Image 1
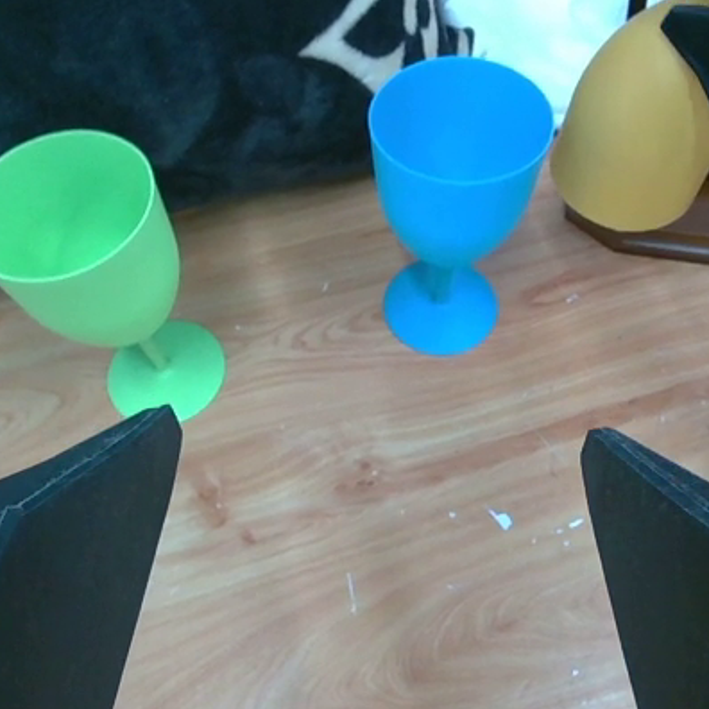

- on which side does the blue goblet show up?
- right
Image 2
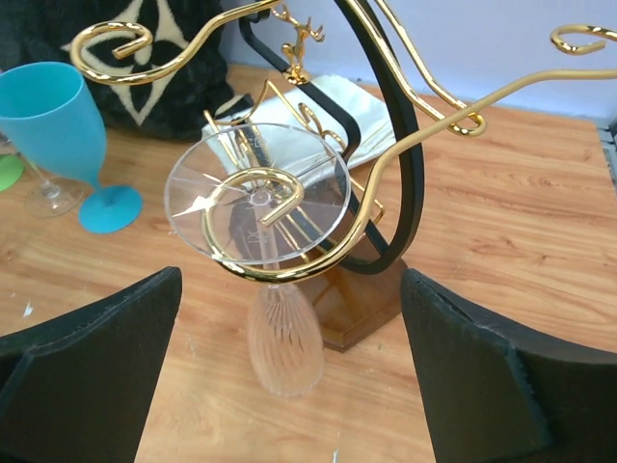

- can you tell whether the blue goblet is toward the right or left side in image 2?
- left
